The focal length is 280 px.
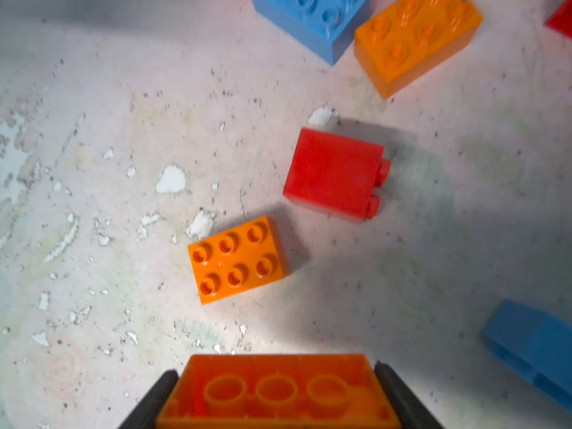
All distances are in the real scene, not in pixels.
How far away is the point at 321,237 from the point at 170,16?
179 millimetres

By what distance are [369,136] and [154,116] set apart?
0.142m

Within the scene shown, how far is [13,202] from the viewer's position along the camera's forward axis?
207mm

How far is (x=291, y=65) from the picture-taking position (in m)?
0.174

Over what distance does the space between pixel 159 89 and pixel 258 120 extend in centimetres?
7.7

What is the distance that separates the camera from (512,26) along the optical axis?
6.00 inches

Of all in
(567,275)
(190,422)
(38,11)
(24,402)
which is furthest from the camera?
(38,11)

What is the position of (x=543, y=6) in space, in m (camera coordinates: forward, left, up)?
(0.151, -0.128, 0.098)

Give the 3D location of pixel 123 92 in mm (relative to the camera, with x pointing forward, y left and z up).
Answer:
(197, 118, 82)

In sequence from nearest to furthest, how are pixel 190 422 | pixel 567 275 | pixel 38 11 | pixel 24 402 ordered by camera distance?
pixel 190 422
pixel 567 275
pixel 24 402
pixel 38 11

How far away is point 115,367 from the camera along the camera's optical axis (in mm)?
176

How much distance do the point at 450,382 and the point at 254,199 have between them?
0.133 m

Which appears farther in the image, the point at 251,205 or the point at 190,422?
the point at 251,205

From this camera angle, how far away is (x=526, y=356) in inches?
4.30

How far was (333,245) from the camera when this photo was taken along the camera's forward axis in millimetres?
158

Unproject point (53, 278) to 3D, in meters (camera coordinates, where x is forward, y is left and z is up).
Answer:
(0.192, 0.169, -0.044)

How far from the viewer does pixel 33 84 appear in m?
0.215

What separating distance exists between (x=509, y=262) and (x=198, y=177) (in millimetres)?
173

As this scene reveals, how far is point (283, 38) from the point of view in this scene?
0.177m

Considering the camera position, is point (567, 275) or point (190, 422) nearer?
point (190, 422)

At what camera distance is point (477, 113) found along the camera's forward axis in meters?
0.151

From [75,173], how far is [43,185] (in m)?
0.031

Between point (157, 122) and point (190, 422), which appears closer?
point (190, 422)
